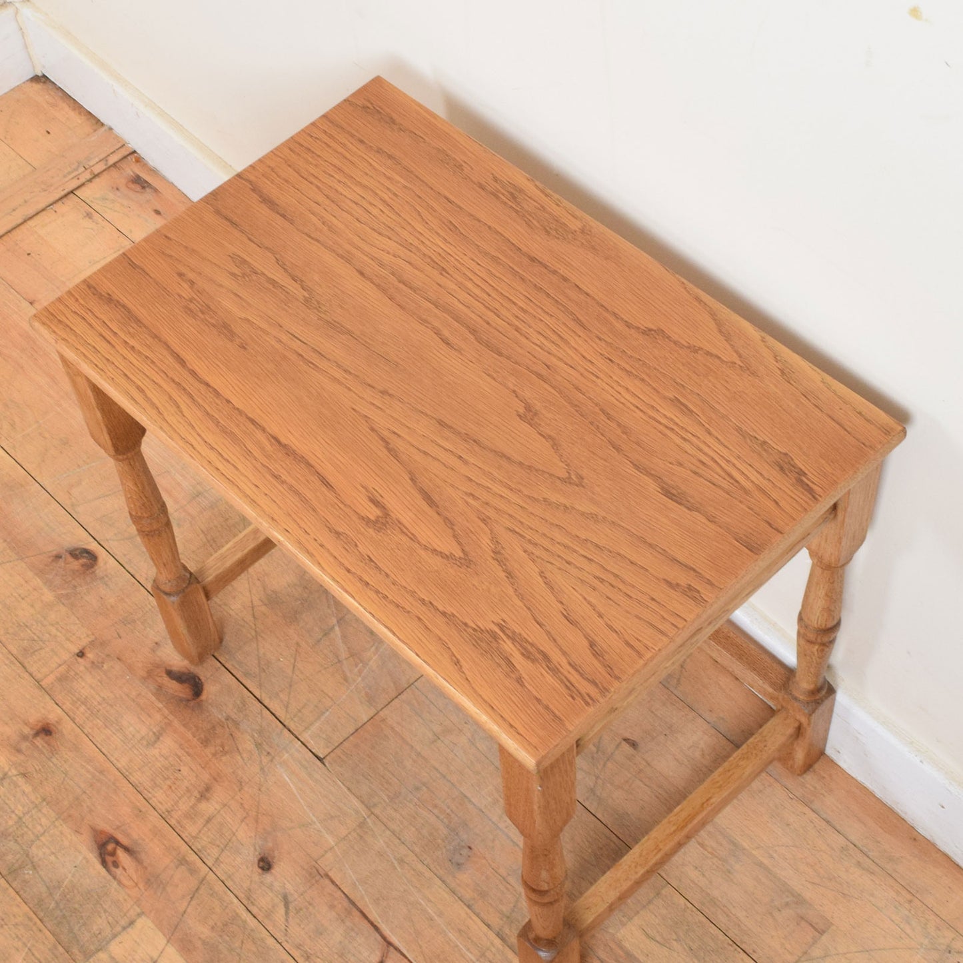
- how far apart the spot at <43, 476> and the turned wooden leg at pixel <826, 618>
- 0.98m.
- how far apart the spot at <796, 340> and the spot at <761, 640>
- 0.44m.
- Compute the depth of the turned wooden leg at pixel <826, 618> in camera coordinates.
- 1.96m.
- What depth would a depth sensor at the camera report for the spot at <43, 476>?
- 2.44m.
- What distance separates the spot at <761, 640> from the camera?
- 2.17m.
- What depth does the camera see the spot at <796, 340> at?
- 1.84m.
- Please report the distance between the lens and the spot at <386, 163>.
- 1.94m.
